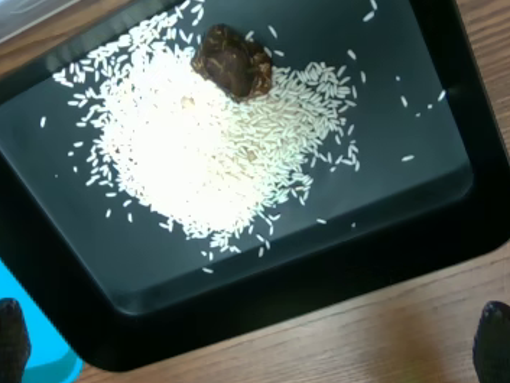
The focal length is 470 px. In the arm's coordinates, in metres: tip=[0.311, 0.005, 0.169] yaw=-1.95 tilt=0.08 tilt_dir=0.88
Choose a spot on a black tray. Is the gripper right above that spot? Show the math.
Black tray: at (119, 286)
Where the gripper would land: (274, 92)
Offset right in the picture ≈ -0.103 m
Offset up in the picture ≈ -0.140 m
Picture right, in the arm's axes = (cos(yaw), sin(yaw)) = (cos(-1.95), sin(-1.95)) = (-0.370, -0.929)
Picture up, in the arm's axes = (-sin(yaw), cos(yaw)) = (0.929, -0.370)
Move = offset right * picture right + offset up * picture up = -0.103 * (-0.370, -0.929) + (-0.140) * (0.929, -0.370) = (-0.092, 0.147) m
Target = tip + move = (0.311, 0.005) + (-0.092, 0.147) = (0.219, 0.152) m
Length of the move = sqrt((-0.092)^2 + 0.147^2) = 0.173 m
Lined up (within 0.02 m)? 0.173 >= 0.02, so no
